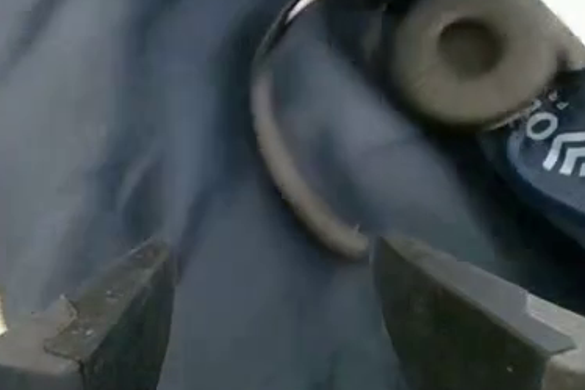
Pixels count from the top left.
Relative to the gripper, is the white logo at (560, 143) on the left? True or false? False
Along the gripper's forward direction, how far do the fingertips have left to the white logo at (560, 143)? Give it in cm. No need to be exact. 10
